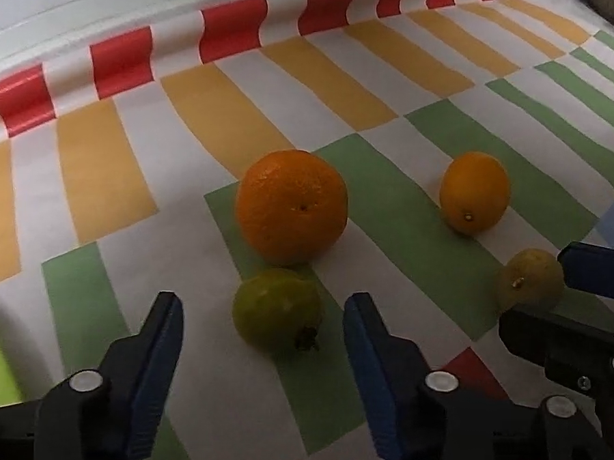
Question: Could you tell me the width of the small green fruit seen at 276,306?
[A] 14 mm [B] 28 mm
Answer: B

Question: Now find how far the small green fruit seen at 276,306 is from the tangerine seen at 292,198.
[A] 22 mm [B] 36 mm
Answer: B

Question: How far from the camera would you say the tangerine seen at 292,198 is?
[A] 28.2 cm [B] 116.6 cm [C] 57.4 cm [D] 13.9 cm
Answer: D

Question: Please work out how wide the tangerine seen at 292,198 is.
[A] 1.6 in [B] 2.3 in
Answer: A

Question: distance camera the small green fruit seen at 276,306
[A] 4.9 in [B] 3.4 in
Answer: A

